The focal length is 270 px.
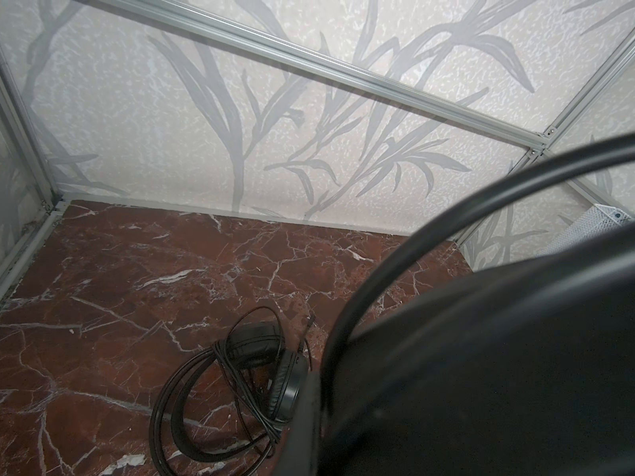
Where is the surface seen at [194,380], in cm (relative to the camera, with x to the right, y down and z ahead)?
(-18.8, 20.5, 42.2)

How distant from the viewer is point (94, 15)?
1.455 ft

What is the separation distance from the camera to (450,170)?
2.598 ft

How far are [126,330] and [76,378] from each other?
8.2cm

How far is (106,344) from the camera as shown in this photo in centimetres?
45.7

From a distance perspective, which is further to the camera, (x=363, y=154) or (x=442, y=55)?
(x=363, y=154)

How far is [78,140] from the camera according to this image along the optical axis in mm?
572

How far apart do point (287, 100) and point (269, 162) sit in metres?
0.148

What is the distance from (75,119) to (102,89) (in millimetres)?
88

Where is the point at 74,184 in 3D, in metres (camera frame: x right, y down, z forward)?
(-0.552, -0.115, 0.634)

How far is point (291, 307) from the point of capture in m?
0.597

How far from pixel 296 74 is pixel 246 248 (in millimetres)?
381

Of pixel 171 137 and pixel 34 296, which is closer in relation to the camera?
pixel 34 296

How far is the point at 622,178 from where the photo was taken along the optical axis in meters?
0.593

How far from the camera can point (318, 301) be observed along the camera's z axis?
0.628 meters

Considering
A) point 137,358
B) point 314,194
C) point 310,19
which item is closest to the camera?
point 137,358

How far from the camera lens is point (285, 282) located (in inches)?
25.06

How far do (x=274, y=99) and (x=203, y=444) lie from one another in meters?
0.594

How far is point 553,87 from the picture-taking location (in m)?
0.651

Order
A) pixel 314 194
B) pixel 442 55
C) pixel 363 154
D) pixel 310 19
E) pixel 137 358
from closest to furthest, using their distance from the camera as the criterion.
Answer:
pixel 137 358, pixel 310 19, pixel 442 55, pixel 363 154, pixel 314 194

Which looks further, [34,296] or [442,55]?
[442,55]

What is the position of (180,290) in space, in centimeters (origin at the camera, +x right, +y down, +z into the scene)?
(-27.3, 9.8, 55.2)

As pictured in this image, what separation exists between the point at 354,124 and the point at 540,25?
0.437 m
